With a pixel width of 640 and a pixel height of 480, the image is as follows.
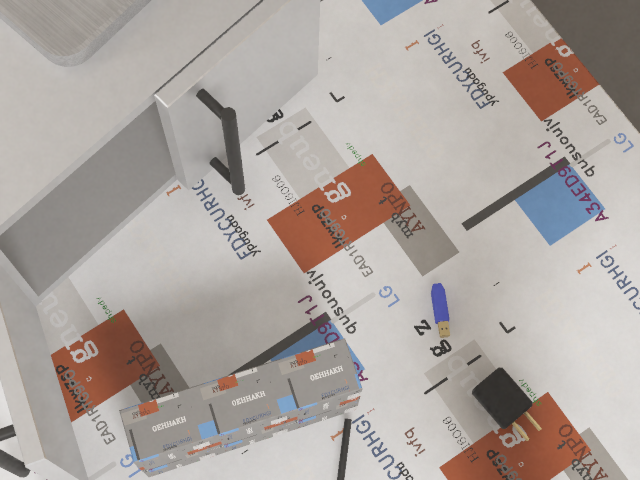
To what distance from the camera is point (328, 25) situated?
40.13 inches

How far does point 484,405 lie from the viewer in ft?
2.968

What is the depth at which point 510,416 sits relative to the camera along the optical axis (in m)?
0.895

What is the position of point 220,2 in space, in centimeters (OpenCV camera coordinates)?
(-7.1, -17.1, 83.5)

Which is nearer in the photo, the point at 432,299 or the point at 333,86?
the point at 432,299

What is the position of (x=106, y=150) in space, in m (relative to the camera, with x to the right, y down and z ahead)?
(-0.177, -0.074, 0.965)

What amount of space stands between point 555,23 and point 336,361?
132.2cm

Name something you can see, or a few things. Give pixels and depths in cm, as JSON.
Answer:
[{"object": "box", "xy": [242, 408], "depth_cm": 82.5}, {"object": "charger", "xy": [504, 400], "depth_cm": 89.9}]

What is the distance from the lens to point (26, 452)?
73.4cm

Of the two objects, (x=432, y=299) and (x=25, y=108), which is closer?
(x=25, y=108)

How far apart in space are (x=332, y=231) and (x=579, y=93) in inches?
9.77

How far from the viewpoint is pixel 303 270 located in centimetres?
94.9

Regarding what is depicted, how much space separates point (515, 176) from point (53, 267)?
38.8 centimetres

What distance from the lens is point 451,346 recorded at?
36.69 inches

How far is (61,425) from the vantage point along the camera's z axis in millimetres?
848

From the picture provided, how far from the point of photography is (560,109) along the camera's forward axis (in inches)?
39.30

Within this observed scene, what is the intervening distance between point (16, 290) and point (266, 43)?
10.21 inches
